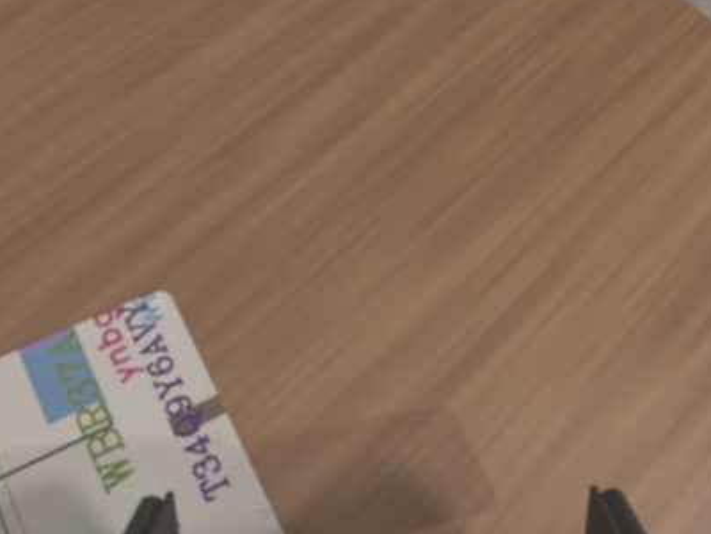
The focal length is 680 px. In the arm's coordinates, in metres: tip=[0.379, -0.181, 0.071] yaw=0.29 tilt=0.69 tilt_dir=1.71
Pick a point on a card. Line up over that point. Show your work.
Card: pixel (87, 460)
Spot straight below the gripper: (371, 532)
Gap right in the picture ≈ -0.058 m
Gap up in the picture ≈ 0.015 m
Picture right, in the arm's axes = (cos(yaw), sin(yaw)) = (cos(0.29), sin(0.29)) = (0.958, 0.286)
Picture up, in the arm's axes = (-sin(yaw), cos(yaw)) = (-0.286, 0.958)
Move = gap right · picture right + gap up · picture up = -0.058 · (0.958, 0.286) + 0.015 · (-0.286, 0.958) = (-0.060, -0.002) m
New position = tip + move = (0.379, -0.181) + (-0.060, -0.002) = (0.319, -0.183) m
Length of the move = √((-0.060)² + (-0.002)²) = 0.060 m
Lined up already (within 0.02 m)? 0.060 ≥ 0.02, so no
